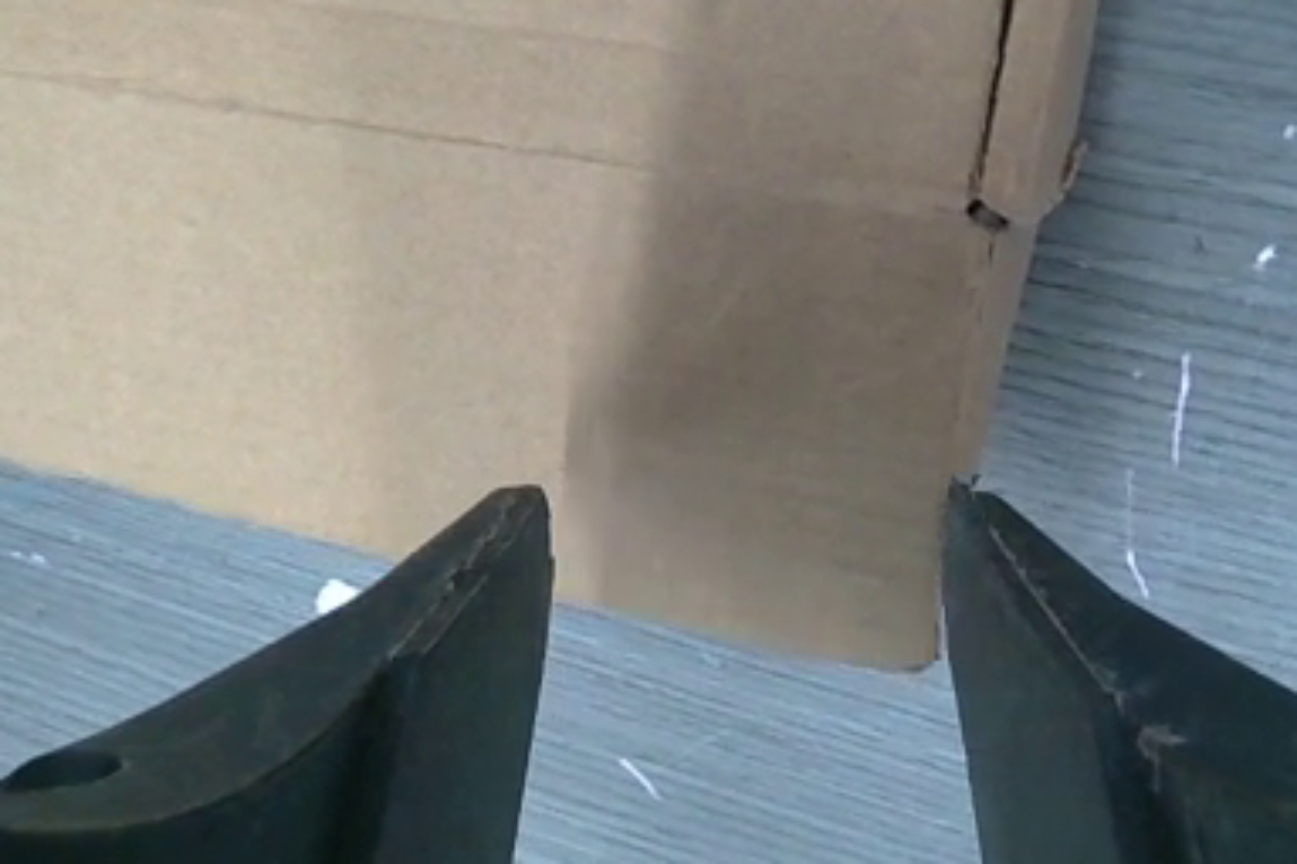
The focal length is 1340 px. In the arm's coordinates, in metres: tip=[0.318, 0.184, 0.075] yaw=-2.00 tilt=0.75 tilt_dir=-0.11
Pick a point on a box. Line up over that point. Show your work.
Box: pixel (360, 22)
Spot straight below the gripper: (734, 510)
Error right in the picture ≈ -0.034 m
Error up in the picture ≈ 0.053 m
Picture right, in the arm's axes = (cos(yaw), sin(yaw)) = (cos(-2.00), sin(-2.00)) = (-0.416, -0.909)
Picture up, in the arm's axes = (-sin(yaw), cos(yaw)) = (0.909, -0.416)
Move = error right × picture right + error up × picture up = -0.034 × (-0.416, -0.909) + 0.053 × (0.909, -0.416) = (0.062, 0.009) m
New position = tip + move = (0.318, 0.184) + (0.062, 0.009) = (0.380, 0.193) m
Length of the move = √(0.062² + 0.009²) = 0.063 m
Lined up before moving (within 0.02 m)? 0.063 ≥ 0.02, so no
